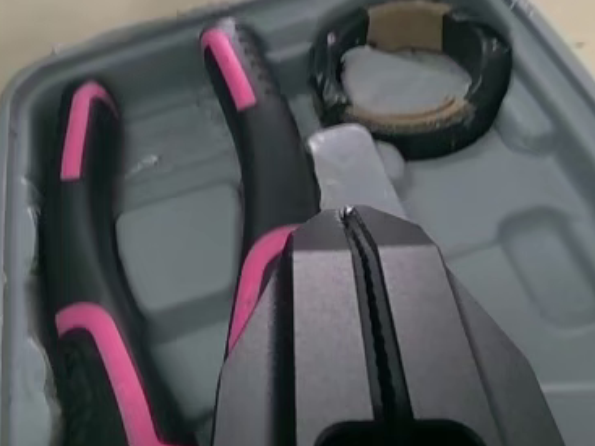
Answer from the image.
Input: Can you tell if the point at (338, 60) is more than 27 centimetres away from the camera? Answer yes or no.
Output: no
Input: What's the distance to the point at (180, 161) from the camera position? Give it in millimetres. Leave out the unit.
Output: 152
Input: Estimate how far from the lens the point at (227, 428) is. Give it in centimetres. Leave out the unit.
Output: 6.0
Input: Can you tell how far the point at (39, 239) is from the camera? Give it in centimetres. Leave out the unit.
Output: 12.7
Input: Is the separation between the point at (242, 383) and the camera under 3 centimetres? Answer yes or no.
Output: no
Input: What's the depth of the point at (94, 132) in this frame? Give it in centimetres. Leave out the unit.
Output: 13.9
